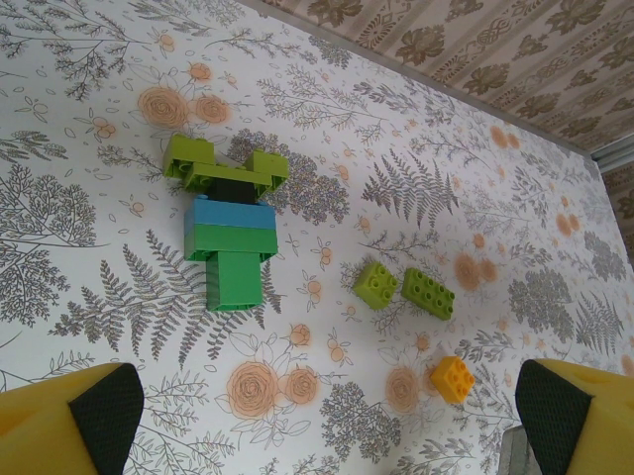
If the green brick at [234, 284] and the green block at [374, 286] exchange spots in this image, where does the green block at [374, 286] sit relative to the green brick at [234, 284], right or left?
Left

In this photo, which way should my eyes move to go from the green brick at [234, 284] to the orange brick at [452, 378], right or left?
Right

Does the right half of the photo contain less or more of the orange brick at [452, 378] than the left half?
More

